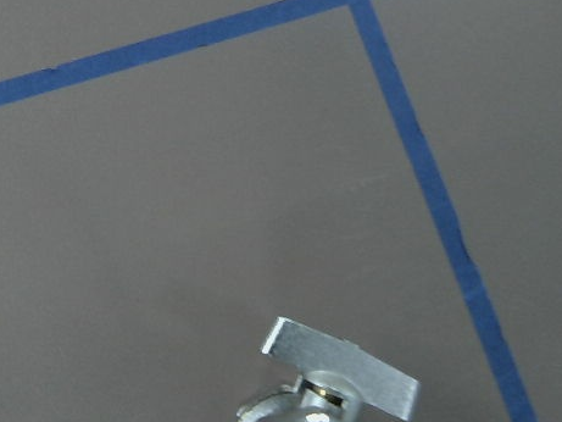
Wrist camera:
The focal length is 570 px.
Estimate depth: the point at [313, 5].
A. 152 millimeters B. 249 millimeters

B

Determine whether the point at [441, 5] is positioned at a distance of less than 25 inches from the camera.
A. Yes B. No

A

